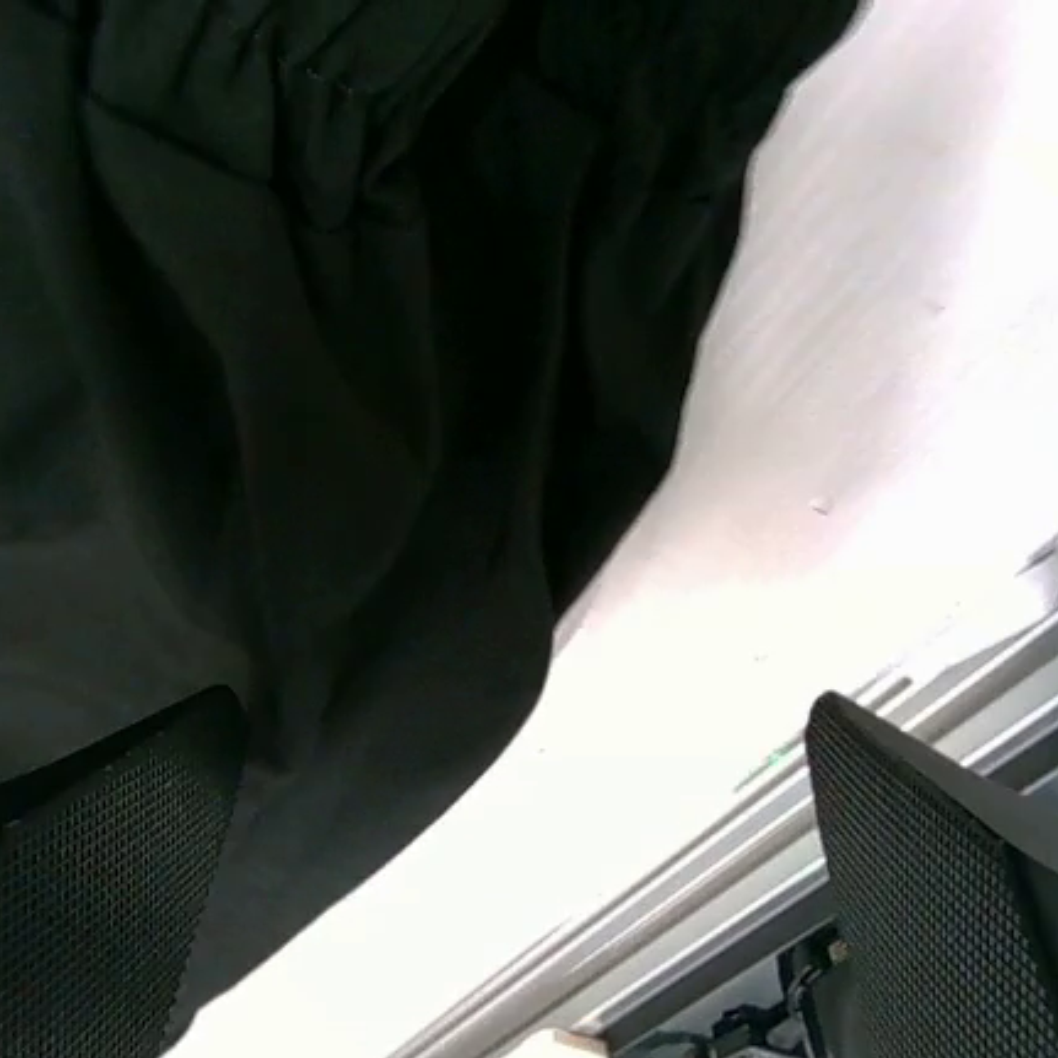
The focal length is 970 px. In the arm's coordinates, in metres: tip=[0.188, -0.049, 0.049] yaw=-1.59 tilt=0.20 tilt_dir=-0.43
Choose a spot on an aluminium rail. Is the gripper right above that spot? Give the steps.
Aluminium rail: at (1005, 713)
Spot straight below the gripper: (514, 583)
Error right in the picture ≈ 0.119 m
Error up in the picture ≈ -0.062 m
Picture right, in the arm's axes = (cos(yaw), sin(yaw)) = (cos(-1.59), sin(-1.59)) = (-0.019, -1.000)
Picture up, in the arm's axes = (-sin(yaw), cos(yaw)) = (1.000, -0.019)
Move = error right × picture right + error up × picture up = 0.119 × (-0.019, -1.000) + (-0.062) × (1.000, -0.019) = (-0.064, -0.118) m
Goal = tip + move = (0.188, -0.049) + (-0.064, -0.118) = (0.124, -0.167) m
Length of the move = √((-0.064)² + (-0.118)²) = 0.134 m
Lined up (within 0.02 m)? 0.134 ≥ 0.02, so no
